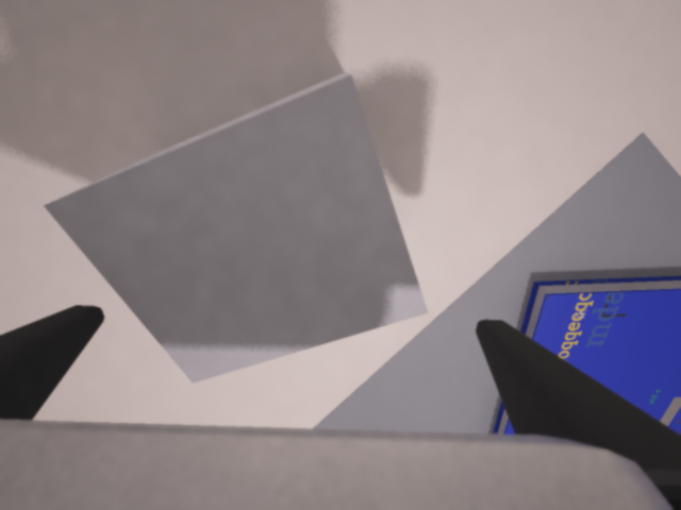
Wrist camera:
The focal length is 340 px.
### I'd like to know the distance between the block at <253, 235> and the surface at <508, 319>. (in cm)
11.7 centimetres

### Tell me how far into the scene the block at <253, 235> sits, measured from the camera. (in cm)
7.0 centimetres

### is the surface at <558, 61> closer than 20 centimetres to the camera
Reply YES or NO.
YES

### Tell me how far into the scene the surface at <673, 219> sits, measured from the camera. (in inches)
4.8 inches

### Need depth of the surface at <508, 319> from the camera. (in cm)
14.2 centimetres

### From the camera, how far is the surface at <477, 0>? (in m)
0.091 metres

